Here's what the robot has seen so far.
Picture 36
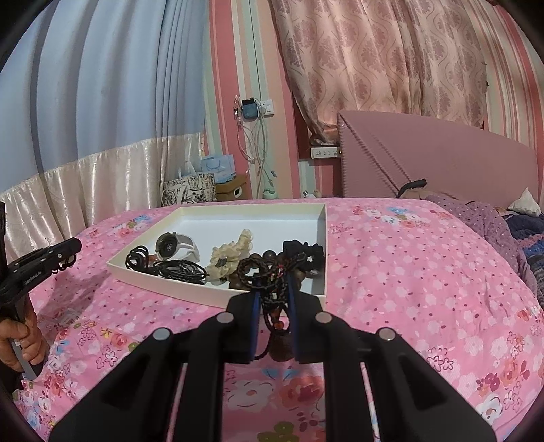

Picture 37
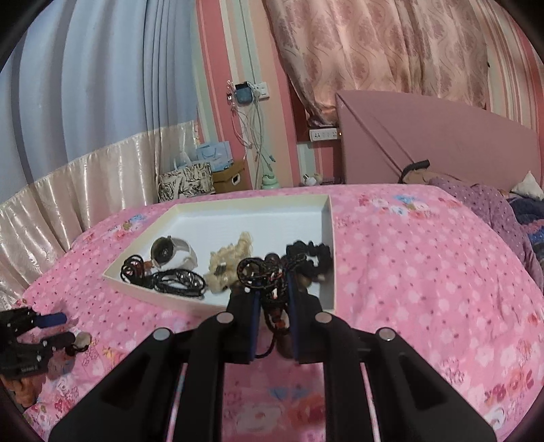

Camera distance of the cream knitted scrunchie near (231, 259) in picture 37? 9.8 in
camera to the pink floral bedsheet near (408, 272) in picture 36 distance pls 8.6 in
